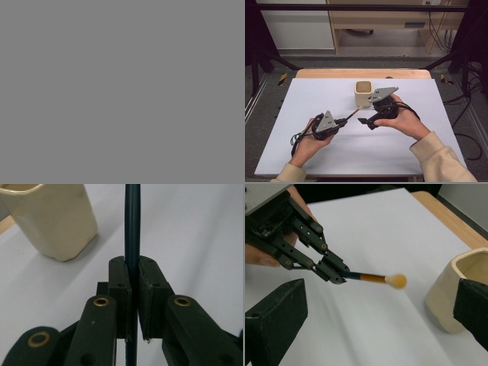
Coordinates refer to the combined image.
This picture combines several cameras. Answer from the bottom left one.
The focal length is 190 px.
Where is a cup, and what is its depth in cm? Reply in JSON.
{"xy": [52, 213], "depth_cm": 20.6}
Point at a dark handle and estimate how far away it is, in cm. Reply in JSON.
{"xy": [132, 213], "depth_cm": 8.1}
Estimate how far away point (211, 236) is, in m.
0.233
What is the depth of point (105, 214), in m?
0.320
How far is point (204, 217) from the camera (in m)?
0.259
